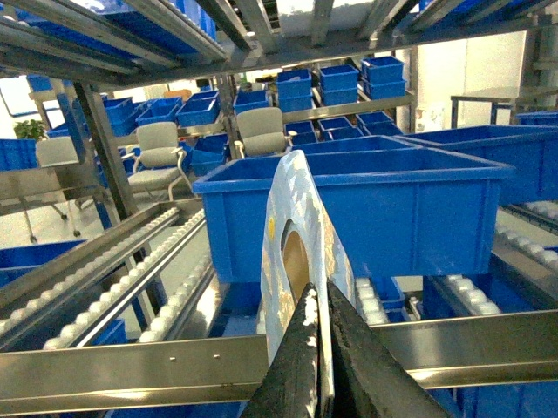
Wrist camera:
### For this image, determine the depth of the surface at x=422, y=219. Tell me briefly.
Estimated at 55 cm.

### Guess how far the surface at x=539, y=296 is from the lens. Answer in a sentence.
It's roughly 48 cm from the lens.

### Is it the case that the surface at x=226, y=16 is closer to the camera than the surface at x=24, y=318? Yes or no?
no

